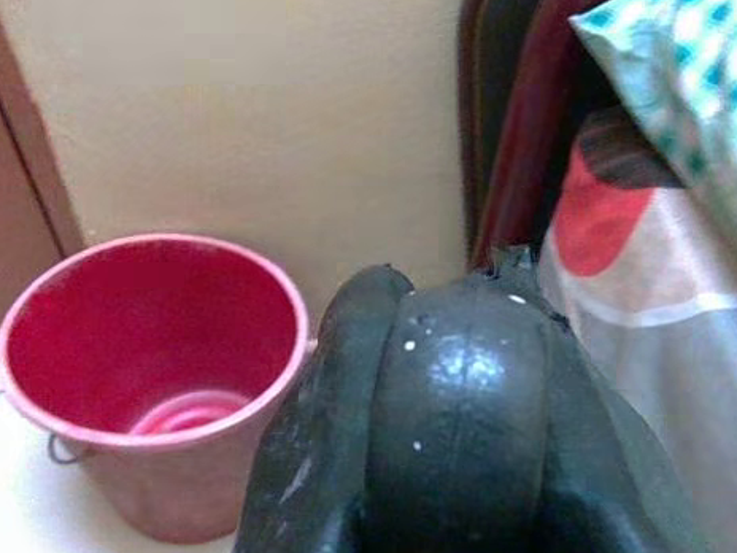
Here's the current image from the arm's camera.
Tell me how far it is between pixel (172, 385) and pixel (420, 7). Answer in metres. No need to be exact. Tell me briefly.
The distance from pixel (172, 385) to pixel (420, 7) is 0.59 m.
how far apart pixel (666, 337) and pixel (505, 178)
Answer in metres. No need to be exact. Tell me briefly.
The real-world distance between pixel (666, 337) and pixel (505, 178) is approximately 0.25 m.
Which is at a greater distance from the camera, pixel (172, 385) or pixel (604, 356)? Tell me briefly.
Looking at pixel (172, 385) and pixel (604, 356), the one further back is pixel (172, 385).
